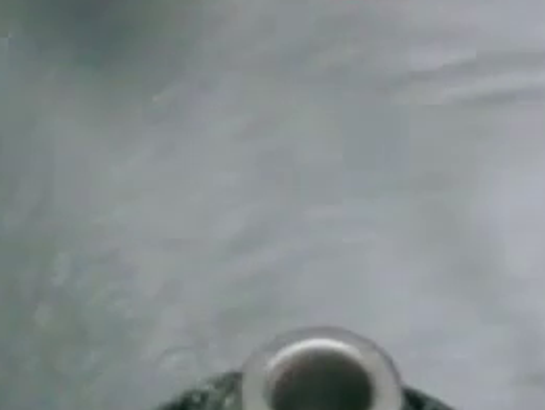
### Along the viewing direction, how far away is the spot at pixel (466, 53)? Give it in centimeters.
Approximately 16.1 centimetres.

### Using depth, how far is the spot at pixel (489, 249) from the spot at pixel (466, 53)? Give it in centimeters.
Approximately 3.9 centimetres.

### Does the spot at pixel (489, 249) sit beyond the 8.9 centimetres mark from the camera? (Y/N)
Y.

### Give the 3D distance separating the spot at pixel (333, 314) and the spot at pixel (512, 394). Give it in centimeters.
Approximately 4.2 centimetres.

### The spot at pixel (456, 352) is how far from the spot at pixel (535, 270)? Give it in centimeters.
Approximately 2.4 centimetres.

### How far is the spot at pixel (512, 394) from where the picture was taken? Give it in centimeters.
Approximately 19.2 centimetres.

### distance camera the spot at pixel (456, 352)
Give it in centimeters.
Approximately 18.9 centimetres.

### Estimate depth: the spot at pixel (535, 270). Give it in centimeters.
Approximately 17.9 centimetres.

